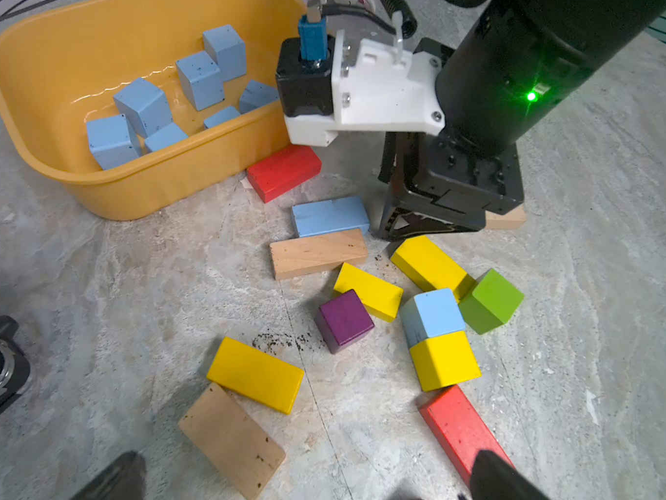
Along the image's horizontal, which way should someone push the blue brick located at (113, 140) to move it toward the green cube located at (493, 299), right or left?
right
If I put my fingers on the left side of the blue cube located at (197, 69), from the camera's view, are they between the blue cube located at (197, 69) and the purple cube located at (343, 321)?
no
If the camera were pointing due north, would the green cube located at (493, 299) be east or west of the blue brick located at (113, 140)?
east
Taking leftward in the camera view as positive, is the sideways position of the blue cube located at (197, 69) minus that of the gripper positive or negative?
positive
